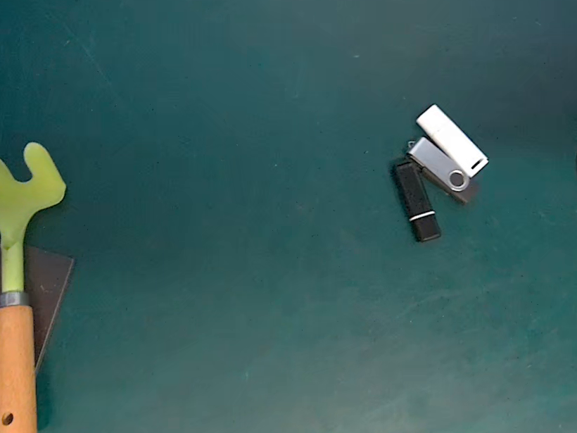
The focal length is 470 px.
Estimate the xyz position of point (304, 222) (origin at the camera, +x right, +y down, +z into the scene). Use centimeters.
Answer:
(1.0, 0.3, 33.7)

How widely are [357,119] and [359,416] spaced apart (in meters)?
0.19

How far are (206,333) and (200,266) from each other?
0.04m

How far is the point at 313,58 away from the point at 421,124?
0.310 feet

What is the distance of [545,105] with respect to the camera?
1.191 ft

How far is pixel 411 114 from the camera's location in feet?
1.17

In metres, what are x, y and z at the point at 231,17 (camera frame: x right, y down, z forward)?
(-0.046, -0.148, 0.363)

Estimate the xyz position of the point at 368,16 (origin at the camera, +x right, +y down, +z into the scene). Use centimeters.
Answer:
(6.3, -15.0, 36.9)

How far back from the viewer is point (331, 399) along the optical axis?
0.32 m

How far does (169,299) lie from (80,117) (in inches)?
5.68

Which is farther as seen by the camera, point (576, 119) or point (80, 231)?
point (576, 119)

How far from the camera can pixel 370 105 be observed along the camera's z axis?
35.5 centimetres

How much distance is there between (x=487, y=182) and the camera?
0.35 metres

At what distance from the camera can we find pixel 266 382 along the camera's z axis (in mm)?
317

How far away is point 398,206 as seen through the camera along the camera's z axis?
1.123 feet

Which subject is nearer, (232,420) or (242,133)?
(232,420)

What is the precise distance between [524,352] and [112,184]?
0.988ft

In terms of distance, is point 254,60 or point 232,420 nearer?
point 232,420

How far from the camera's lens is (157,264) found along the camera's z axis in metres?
0.33

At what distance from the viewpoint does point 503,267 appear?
339mm

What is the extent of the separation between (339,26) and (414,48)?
6.1 cm
